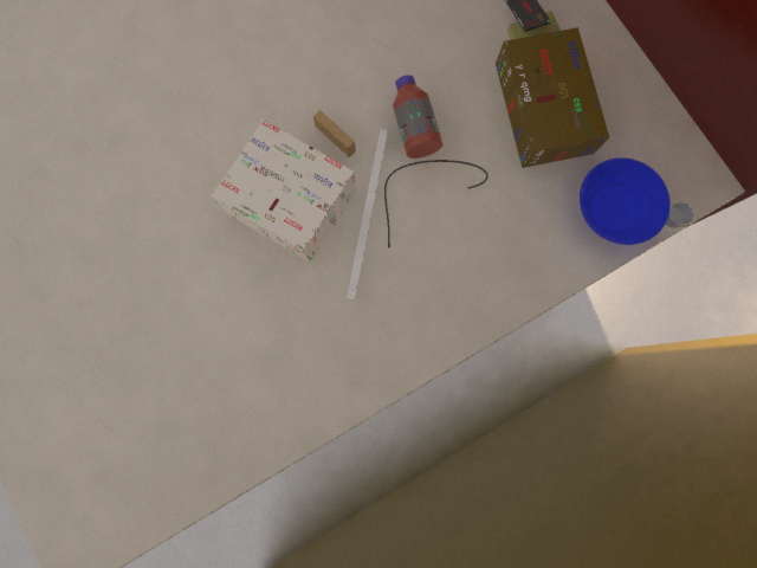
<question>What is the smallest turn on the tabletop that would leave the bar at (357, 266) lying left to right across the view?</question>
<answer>79°</answer>
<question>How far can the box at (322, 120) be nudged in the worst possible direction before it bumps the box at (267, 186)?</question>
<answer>0.040 m</answer>
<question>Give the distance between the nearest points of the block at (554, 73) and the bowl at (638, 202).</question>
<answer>0.026 m</answer>
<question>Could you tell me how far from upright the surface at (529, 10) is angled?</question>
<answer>75°</answer>
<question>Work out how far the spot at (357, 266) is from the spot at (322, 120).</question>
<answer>0.228 m</answer>
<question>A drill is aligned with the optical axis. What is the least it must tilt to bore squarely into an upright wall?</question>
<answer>80°</answer>
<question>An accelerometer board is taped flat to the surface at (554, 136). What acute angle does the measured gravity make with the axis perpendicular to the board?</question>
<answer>0°</answer>
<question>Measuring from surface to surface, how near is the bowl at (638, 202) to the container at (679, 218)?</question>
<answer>0.015 m</answer>
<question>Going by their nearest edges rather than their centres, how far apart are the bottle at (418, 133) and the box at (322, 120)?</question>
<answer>0.071 m</answer>
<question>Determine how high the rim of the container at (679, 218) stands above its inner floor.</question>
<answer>0.020 m</answer>
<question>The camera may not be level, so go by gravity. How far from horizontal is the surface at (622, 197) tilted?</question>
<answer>2°</answer>
